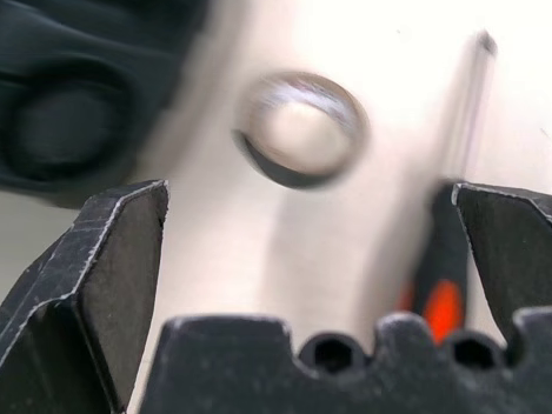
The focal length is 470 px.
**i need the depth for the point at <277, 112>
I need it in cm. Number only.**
19.3

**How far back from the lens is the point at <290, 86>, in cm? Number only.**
19.7

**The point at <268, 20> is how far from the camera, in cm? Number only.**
21.0

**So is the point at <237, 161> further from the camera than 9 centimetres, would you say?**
yes

